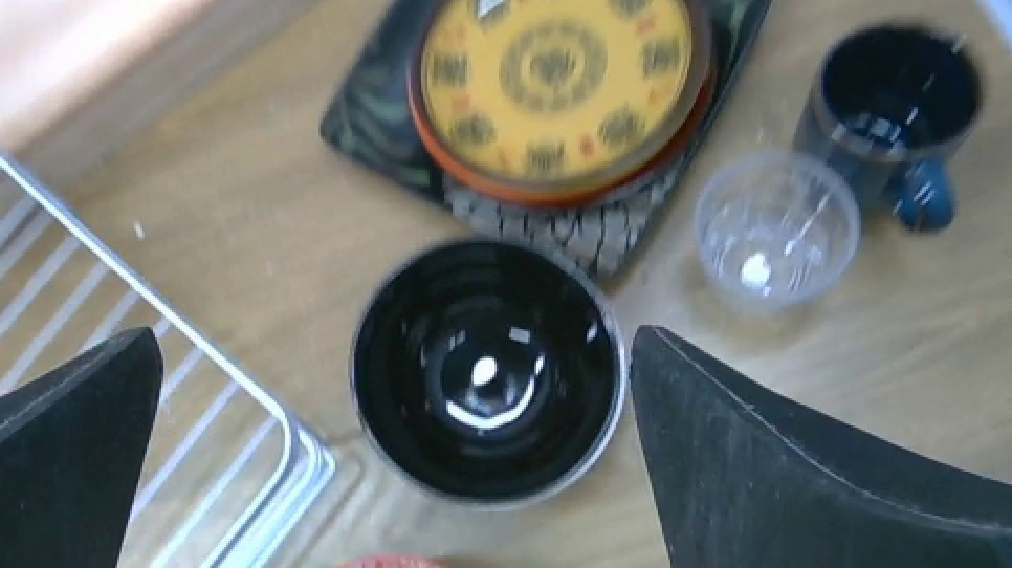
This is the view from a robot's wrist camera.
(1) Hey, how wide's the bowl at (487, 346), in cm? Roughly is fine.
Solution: Approx. 11 centimetres.
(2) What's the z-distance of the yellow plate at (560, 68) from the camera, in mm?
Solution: Approx. 427 millimetres.
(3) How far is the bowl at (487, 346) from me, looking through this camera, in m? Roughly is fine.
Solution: Approx. 0.40 metres.
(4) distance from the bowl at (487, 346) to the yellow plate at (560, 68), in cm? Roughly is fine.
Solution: Approx. 15 centimetres.
